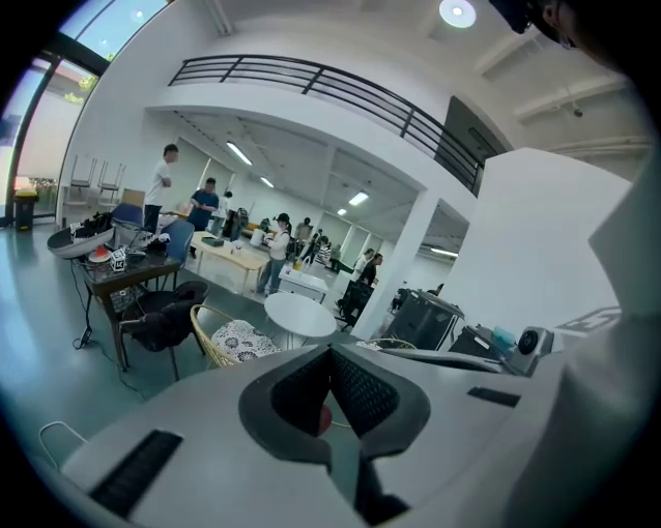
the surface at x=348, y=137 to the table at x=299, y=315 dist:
6.7 feet.
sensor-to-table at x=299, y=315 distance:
3.1 feet.
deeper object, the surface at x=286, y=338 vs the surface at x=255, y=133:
The surface at x=255, y=133.
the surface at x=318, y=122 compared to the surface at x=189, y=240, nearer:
The surface at x=189, y=240.
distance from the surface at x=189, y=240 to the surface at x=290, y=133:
7.8 feet.
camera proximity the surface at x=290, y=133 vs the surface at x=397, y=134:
The surface at x=397, y=134.
